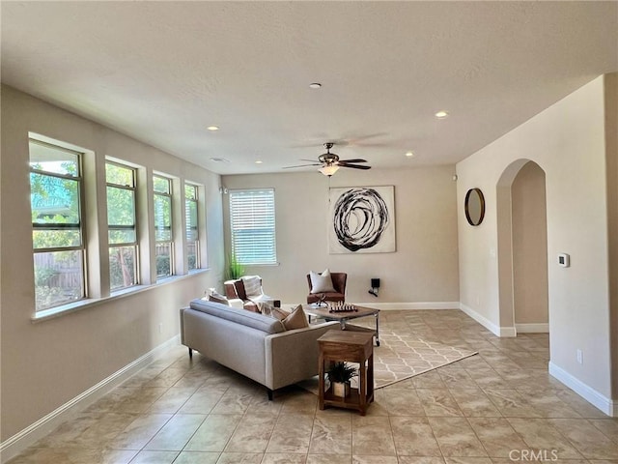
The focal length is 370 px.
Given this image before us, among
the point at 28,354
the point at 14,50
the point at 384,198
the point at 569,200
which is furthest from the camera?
the point at 384,198

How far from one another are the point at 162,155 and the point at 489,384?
492 cm

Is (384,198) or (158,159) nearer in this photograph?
(158,159)

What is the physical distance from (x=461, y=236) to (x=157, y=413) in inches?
229

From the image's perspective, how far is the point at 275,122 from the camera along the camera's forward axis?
155 inches

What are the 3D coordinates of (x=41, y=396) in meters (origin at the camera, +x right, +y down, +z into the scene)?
(-2.16, 1.33, 2.96)

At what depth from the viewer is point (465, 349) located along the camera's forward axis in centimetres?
477

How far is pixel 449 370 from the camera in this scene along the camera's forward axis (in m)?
4.07

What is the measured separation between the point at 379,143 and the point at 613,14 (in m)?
3.12

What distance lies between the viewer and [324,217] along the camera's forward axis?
7.44 m

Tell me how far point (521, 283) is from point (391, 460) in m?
3.90

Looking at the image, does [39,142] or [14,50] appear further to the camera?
[39,142]

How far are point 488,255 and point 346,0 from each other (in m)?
4.70

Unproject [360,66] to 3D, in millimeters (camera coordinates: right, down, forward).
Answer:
(369, -1182, 2615)

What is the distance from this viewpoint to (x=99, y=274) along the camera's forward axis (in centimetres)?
378

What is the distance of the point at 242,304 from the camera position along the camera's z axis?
5234 millimetres

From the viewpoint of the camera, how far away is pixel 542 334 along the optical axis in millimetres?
5254

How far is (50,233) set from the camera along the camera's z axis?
10.9ft

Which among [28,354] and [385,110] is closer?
[28,354]

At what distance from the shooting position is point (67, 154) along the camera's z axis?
3578 millimetres

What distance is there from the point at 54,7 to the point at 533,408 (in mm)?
4372

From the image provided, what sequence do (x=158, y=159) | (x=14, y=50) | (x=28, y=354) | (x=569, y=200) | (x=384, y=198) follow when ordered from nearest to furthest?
(x=14, y=50) < (x=28, y=354) < (x=569, y=200) < (x=158, y=159) < (x=384, y=198)

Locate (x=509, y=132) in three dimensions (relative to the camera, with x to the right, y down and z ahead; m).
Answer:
(2.52, -1.25, 4.61)
